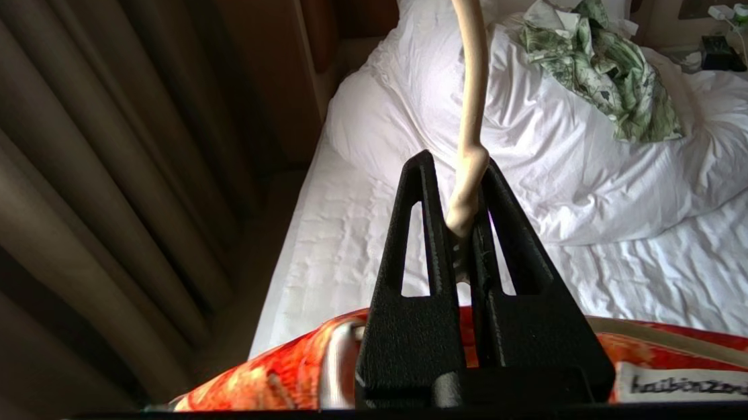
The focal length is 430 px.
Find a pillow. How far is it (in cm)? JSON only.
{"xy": [604, 189], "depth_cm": 91.8}
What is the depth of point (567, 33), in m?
0.93
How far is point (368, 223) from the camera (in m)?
1.09
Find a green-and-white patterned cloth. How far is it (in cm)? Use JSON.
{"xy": [595, 62], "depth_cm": 89.5}
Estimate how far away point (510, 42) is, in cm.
93.9
